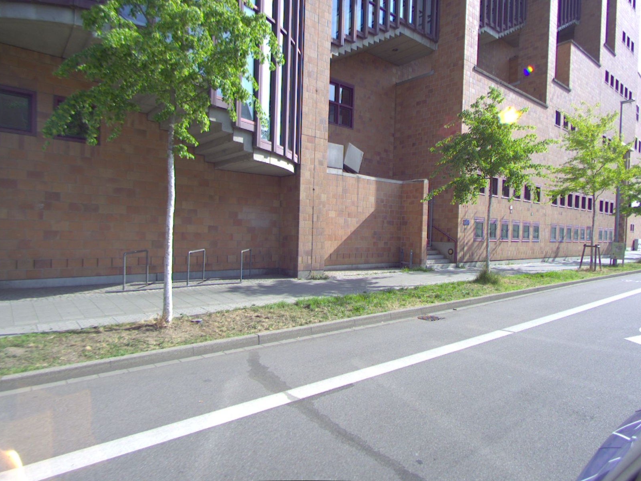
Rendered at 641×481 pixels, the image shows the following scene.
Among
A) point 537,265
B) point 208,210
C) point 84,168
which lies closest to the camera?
point 84,168

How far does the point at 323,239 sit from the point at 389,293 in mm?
4318

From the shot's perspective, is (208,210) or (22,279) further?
(208,210)

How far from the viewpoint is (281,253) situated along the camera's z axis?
12.1 m

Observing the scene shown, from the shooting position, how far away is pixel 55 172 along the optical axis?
8.34 metres

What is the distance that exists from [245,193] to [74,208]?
4.34 metres

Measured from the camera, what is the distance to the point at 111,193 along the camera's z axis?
9076mm

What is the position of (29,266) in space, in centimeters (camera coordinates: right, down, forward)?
(-610, 53, 812)

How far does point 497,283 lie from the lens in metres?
12.1

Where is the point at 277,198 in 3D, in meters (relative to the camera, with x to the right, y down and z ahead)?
(-1.32, -1.24, 12.09)

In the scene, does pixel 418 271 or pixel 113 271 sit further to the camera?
pixel 418 271

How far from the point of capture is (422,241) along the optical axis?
15.3 meters

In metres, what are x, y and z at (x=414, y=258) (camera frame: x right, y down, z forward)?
(3.62, 0.68, 15.51)

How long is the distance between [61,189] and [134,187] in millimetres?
1502

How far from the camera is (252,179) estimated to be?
452 inches

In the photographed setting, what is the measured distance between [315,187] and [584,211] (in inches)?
880

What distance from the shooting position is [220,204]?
35.6 feet

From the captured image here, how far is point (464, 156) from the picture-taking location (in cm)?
1354

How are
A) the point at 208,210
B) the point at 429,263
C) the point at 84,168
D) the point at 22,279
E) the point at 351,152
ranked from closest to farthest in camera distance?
the point at 22,279 → the point at 84,168 → the point at 208,210 → the point at 351,152 → the point at 429,263

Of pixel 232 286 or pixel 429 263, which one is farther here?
pixel 429 263

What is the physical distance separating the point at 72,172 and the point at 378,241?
10.2 m

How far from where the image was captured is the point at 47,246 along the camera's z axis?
8.31m

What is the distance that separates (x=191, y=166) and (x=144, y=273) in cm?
288
